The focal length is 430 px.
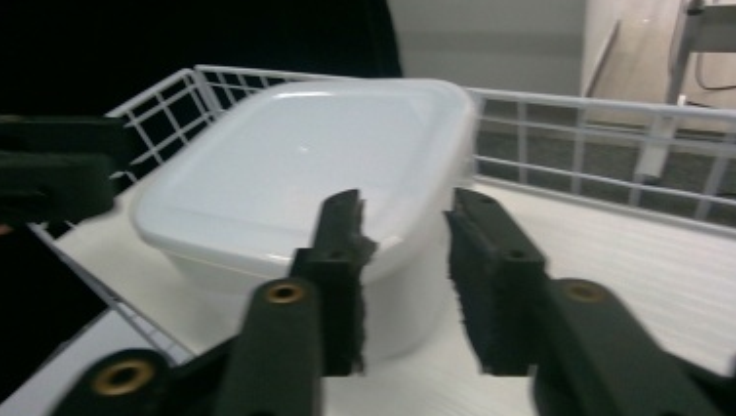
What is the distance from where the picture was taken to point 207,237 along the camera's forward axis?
14.6 centimetres

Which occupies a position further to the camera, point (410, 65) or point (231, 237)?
point (410, 65)

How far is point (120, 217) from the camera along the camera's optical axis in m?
0.28

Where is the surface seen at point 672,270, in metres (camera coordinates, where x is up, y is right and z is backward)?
(-0.024, 0.119, -0.164)

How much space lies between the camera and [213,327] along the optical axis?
0.636ft

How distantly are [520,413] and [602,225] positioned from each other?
0.309ft

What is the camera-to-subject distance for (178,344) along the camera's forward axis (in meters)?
0.20

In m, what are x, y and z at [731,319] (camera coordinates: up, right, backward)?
(-0.039, 0.126, -0.147)

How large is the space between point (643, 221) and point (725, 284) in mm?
38

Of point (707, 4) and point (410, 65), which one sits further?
point (410, 65)

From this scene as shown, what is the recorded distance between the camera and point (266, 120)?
0.20m

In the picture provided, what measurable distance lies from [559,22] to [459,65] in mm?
418

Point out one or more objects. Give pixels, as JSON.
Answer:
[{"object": "container", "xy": [309, 163]}]

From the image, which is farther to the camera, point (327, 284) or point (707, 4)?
point (707, 4)

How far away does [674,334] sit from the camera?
0.15 metres

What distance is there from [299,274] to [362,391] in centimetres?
9.6

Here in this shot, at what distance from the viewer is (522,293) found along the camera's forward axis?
76mm

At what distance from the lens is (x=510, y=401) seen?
0.14 m
